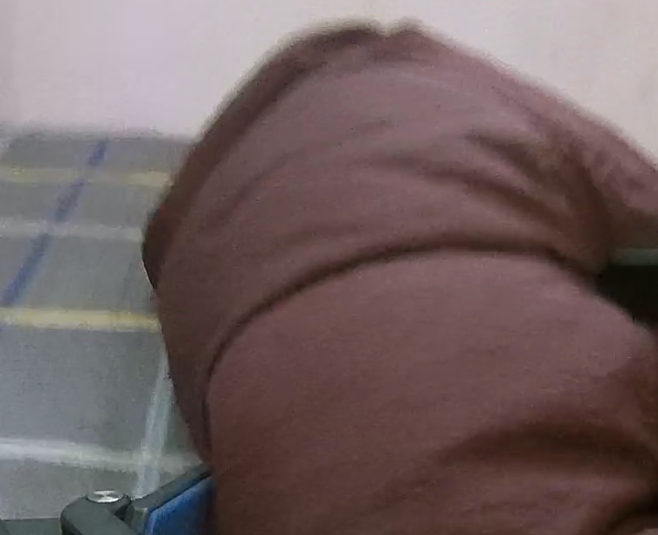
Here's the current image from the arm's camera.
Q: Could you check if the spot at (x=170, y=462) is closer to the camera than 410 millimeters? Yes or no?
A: Yes.
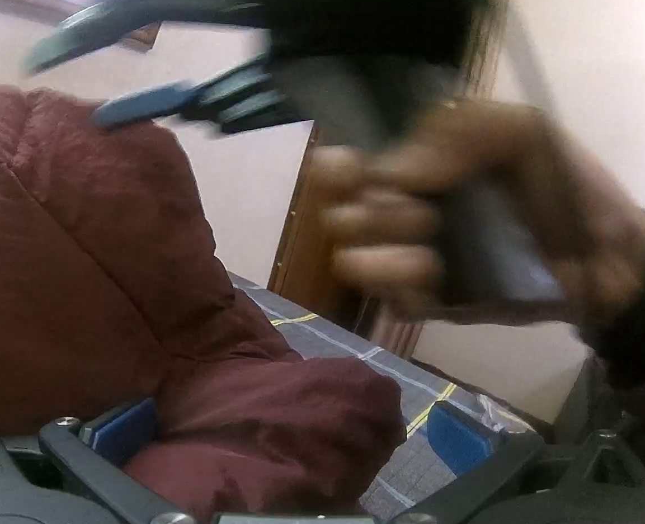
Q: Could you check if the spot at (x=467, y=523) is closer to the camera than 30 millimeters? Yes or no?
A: No.
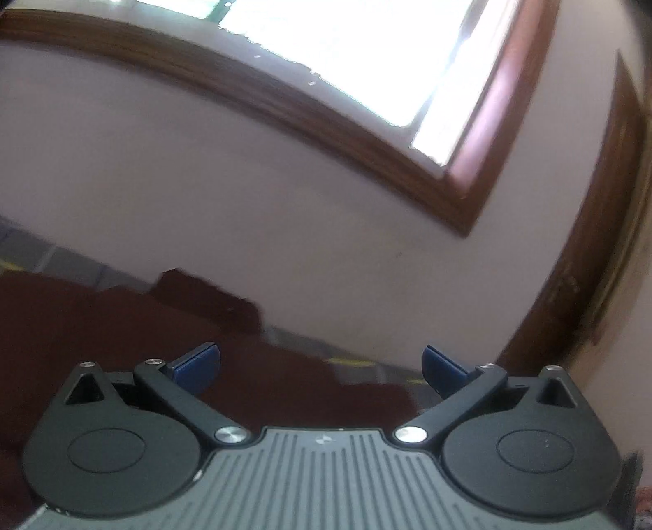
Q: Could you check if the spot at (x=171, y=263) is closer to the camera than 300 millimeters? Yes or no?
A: No.
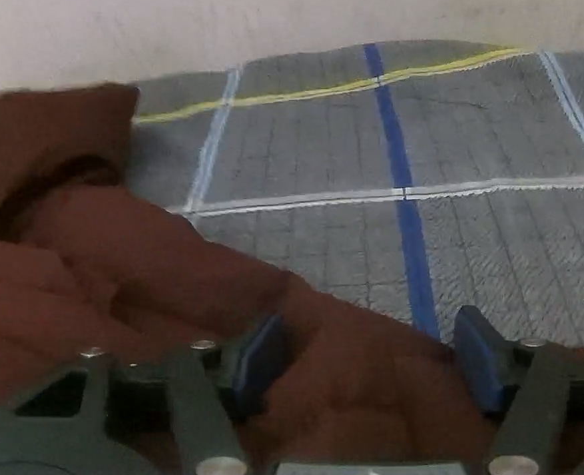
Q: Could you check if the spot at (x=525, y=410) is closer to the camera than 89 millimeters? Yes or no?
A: Yes.
